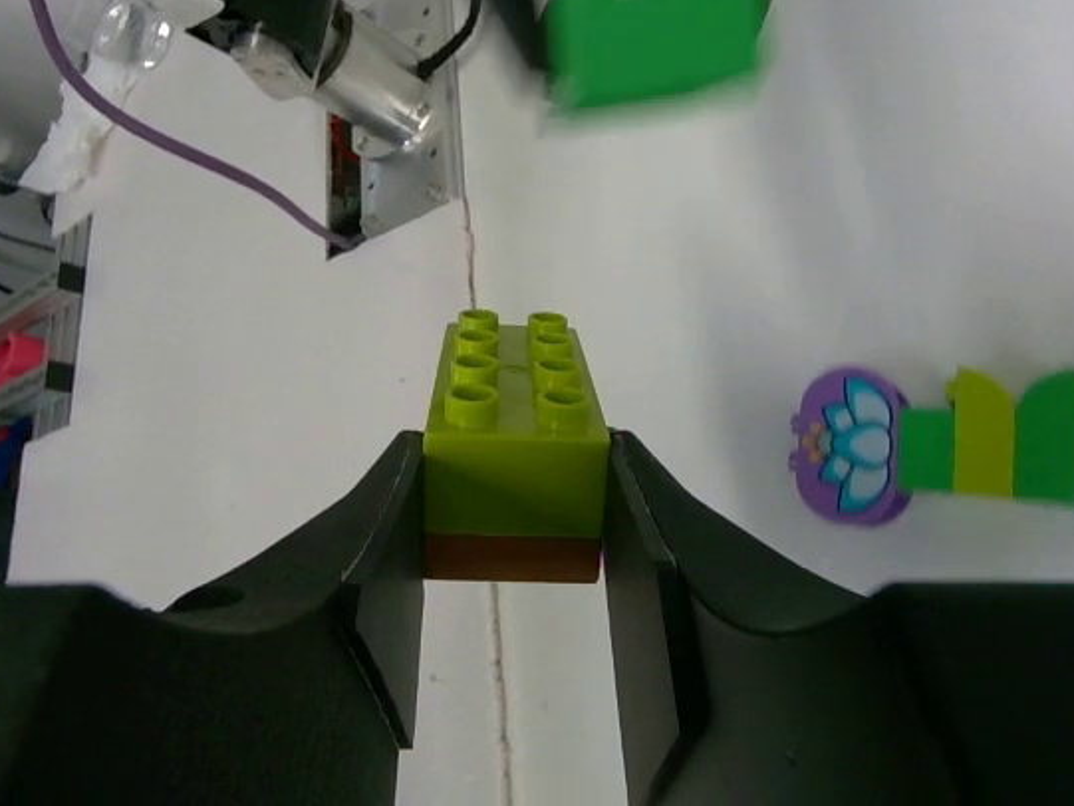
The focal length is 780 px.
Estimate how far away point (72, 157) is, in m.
0.86
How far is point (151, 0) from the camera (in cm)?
41.3
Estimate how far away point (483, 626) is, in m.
0.42
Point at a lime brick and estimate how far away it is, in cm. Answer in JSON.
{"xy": [519, 439], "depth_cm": 12.8}
